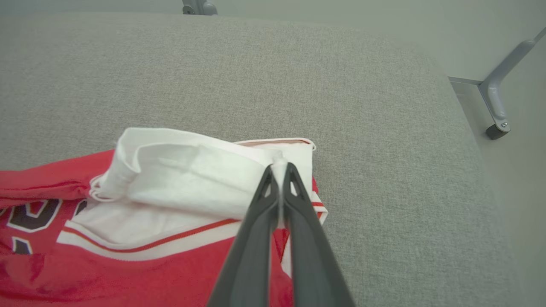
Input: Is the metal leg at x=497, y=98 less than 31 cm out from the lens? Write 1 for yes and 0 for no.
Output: 0
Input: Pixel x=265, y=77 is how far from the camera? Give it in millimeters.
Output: about 253 mm
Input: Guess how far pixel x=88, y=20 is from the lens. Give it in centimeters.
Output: about 33.9 cm
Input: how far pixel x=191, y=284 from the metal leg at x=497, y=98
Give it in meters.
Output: about 0.995 m
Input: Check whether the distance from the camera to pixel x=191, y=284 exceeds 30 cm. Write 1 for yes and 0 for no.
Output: 0
